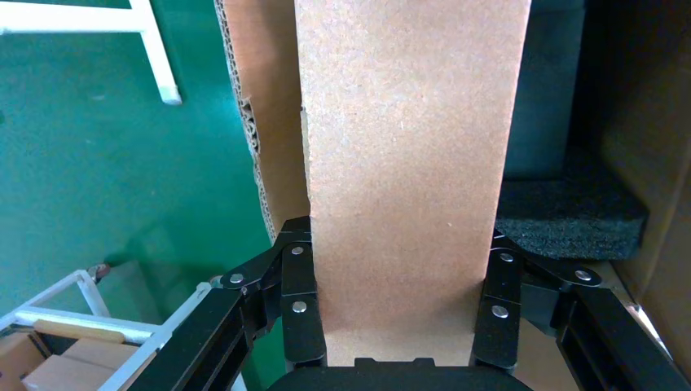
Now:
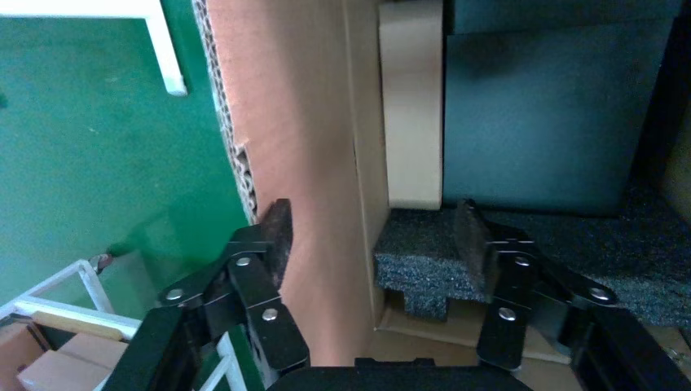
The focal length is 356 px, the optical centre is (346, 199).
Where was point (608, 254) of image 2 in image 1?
[549, 205]
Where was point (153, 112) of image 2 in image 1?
[146, 122]
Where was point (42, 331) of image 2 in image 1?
[43, 339]
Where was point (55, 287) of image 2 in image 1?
[55, 298]
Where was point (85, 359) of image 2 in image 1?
[88, 362]
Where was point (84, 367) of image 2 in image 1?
[88, 369]
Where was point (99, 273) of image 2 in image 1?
[97, 282]
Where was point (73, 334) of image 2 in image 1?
[75, 340]
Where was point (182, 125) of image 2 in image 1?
[174, 133]
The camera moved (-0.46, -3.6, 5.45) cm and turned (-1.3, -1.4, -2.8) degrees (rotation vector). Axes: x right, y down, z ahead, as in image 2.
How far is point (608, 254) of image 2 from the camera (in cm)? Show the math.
Same point in image 1: (549, 205)
Lens distortion: small
With the camera's turn undone = (549, 205) rotated by (1.3, 1.4, 2.8) degrees = (560, 207)
Parallax in x = 560 − 608 = -48 px
Pixels from centre = 560 − 346 = 214 px
Depth = (focal length × move right − pixels from centre × move ahead) / parallax = (356 × (-0.46) − 214 × 5.45) / (-48) = (-163.76 − 1166.3) / (-48) = -1330.06 / (-48) = 27.7 cm
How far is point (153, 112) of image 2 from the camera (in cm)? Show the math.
Same point in image 1: (146, 122)
Lens distortion: small
With the camera's turn undone = (146, 122) rotated by (1.3, 1.4, 2.8) degrees = (160, 105)
Parallax in x = 160 − 153 = 7 px, too small to triangulate
Depth ≈ 112.4 cm
